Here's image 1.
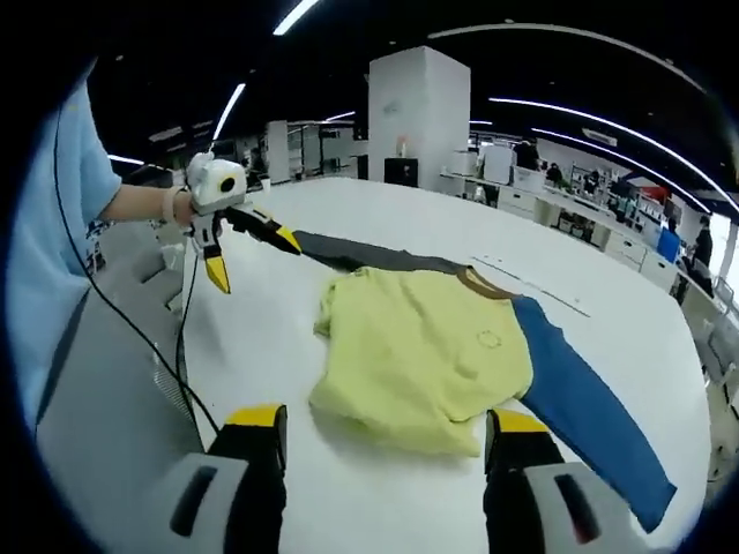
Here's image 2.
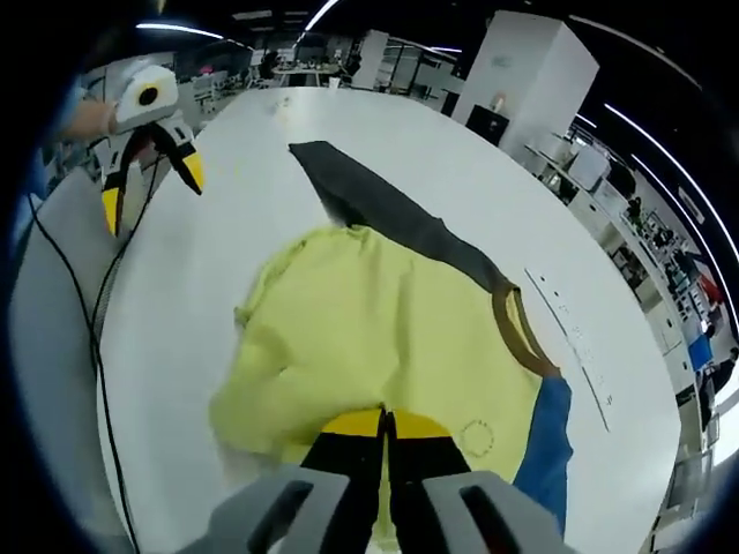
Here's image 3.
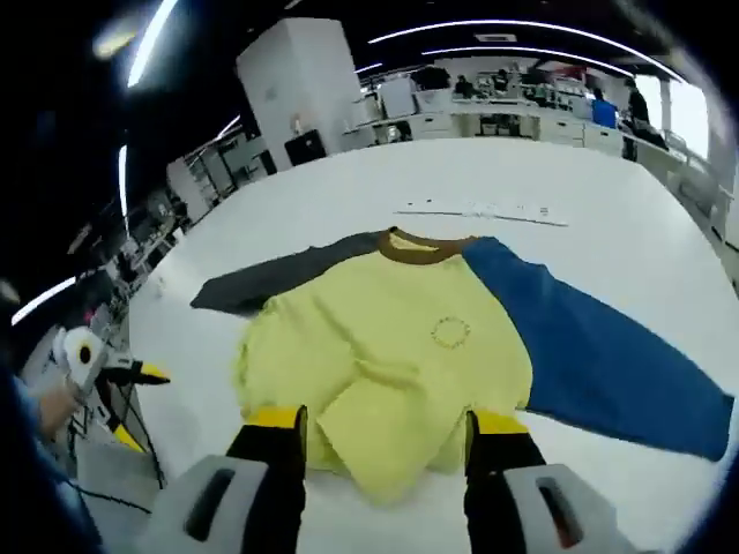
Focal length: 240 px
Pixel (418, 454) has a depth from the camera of 136 mm.
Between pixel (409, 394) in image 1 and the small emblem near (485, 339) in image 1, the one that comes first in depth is pixel (409, 394) in image 1.
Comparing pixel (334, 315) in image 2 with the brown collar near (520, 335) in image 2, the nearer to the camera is pixel (334, 315) in image 2.
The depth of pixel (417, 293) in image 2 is 228 mm.
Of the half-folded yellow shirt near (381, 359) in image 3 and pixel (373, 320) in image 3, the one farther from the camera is pixel (373, 320) in image 3.
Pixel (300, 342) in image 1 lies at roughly 292 mm from the camera.
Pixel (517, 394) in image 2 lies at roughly 195 mm from the camera.
